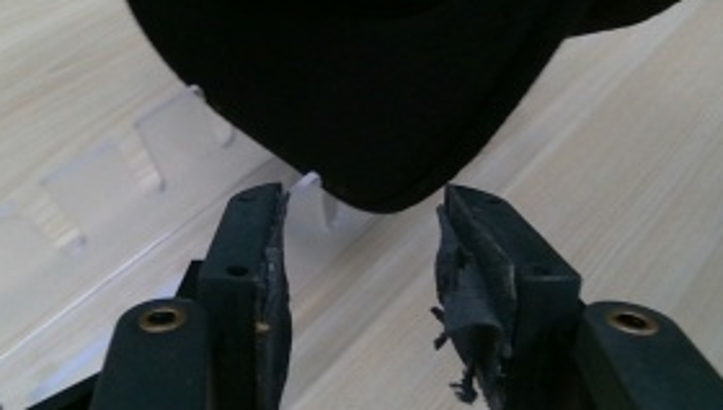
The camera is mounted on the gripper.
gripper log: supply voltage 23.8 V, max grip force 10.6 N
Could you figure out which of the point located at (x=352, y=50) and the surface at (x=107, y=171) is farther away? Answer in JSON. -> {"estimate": "surface at (x=107, y=171)"}
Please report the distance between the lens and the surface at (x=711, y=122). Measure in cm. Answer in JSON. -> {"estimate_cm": 31.5}
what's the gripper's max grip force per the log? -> 10.6 N
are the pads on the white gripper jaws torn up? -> The jaws are black, not white, but yes, their inner pads look torn and ragged.
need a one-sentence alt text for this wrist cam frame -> An open black gripper with worn pads faces a black object resting by a clear plastic rack on a pale wood-grain surface.
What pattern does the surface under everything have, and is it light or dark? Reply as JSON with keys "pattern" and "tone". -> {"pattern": "wood grain", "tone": "light"}
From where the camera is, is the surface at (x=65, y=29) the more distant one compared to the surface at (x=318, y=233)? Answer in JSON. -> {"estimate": true}
